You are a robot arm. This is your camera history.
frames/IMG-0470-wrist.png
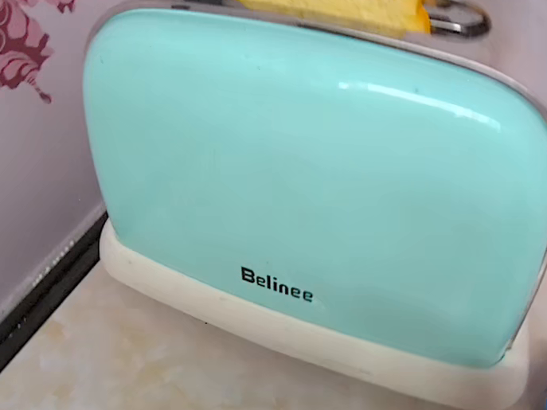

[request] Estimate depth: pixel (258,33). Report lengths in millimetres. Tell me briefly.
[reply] Around 227 millimetres.
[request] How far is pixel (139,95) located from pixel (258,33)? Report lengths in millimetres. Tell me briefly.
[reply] 68 millimetres
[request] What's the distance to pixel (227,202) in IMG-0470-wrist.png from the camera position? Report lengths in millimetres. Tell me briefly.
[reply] Close to 274 millimetres.
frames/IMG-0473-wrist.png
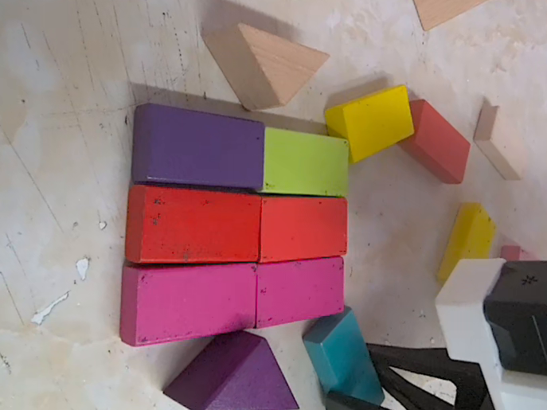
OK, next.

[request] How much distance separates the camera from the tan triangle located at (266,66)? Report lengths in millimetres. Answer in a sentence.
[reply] The depth is 235 millimetres.
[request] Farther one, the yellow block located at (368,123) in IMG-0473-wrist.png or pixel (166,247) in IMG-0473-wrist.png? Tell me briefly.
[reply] Farther: the yellow block located at (368,123) in IMG-0473-wrist.png
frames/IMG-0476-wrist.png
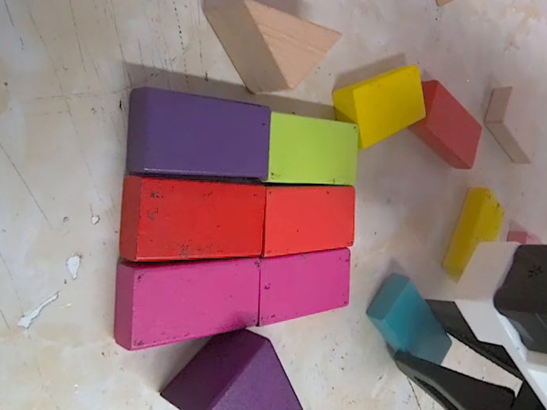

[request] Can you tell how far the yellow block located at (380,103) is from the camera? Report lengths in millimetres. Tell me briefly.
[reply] Approximately 282 millimetres.
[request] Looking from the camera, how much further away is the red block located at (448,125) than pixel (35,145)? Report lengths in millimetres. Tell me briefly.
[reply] Estimated 145 millimetres.
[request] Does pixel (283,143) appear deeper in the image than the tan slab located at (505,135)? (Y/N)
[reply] N
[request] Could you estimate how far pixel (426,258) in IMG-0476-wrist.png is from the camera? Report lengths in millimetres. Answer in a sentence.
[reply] It's roughly 347 millimetres from the lens.
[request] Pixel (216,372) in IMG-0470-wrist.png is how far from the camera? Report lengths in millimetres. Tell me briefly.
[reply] Estimated at 327 millimetres.
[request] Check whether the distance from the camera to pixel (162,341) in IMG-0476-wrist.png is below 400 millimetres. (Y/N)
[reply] Y
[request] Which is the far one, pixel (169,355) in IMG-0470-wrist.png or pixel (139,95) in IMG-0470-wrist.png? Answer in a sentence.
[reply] It would be pixel (169,355) in IMG-0470-wrist.png.
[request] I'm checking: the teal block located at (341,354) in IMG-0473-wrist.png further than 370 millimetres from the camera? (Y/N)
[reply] N
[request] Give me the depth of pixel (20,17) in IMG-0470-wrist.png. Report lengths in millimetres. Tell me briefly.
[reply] 363 millimetres from the camera.
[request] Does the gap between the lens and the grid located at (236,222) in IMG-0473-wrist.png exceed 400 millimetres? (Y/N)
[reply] N
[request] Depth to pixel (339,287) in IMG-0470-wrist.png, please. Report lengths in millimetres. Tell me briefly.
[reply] Estimated at 275 millimetres.
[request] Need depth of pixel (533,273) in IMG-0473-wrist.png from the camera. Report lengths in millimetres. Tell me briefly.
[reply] Close to 202 millimetres.
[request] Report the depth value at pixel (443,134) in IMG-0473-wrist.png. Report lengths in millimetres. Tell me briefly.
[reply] Somewhere near 353 millimetres.
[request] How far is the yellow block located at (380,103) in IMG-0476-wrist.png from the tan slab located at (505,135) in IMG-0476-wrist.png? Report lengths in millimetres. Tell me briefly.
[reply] roughly 158 millimetres
